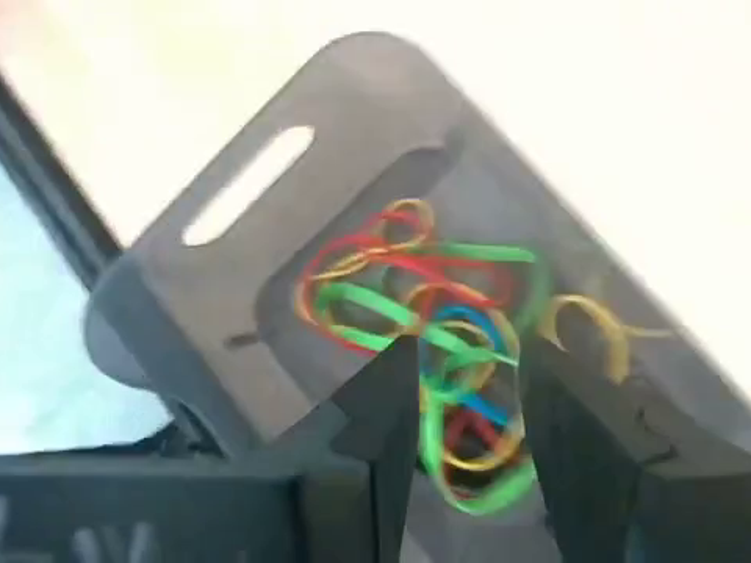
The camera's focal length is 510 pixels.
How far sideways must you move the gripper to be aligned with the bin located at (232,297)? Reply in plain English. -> With respect to the gripper tips, the lateral displacement of the bin located at (232,297) is 9.1 cm left.
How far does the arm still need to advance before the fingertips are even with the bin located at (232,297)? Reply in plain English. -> Along where the gripper points, the separation between its tips and the bin located at (232,297) is 10.8 cm.
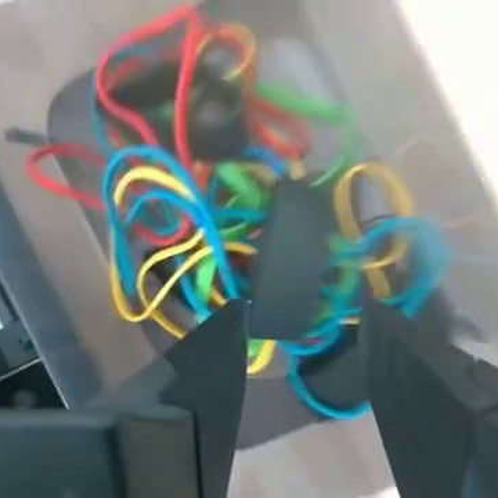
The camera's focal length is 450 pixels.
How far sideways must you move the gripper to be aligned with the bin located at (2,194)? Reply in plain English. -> With respect to the gripper tips, the lateral displacement of the bin located at (2,194) is 12.6 cm left.
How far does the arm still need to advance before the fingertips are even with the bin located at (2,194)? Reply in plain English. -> Along where the gripper points, the separation between its tips and the bin located at (2,194) is 9.9 cm.
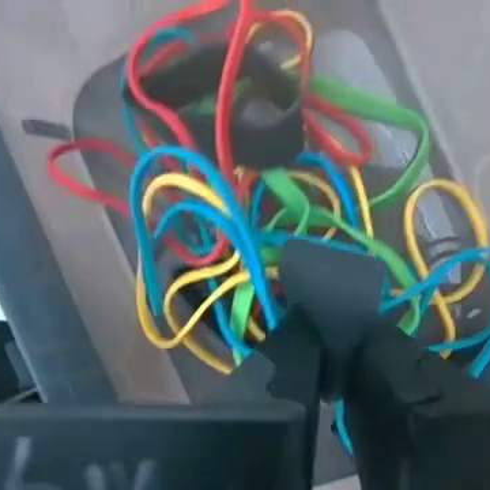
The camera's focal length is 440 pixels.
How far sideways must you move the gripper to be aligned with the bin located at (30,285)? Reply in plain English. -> With respect to the gripper tips, the lateral displacement of the bin located at (30,285) is 11.2 cm left.
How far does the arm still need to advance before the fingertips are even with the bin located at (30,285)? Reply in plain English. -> Along where the gripper points, the separation between its tips and the bin located at (30,285) is 6.1 cm.
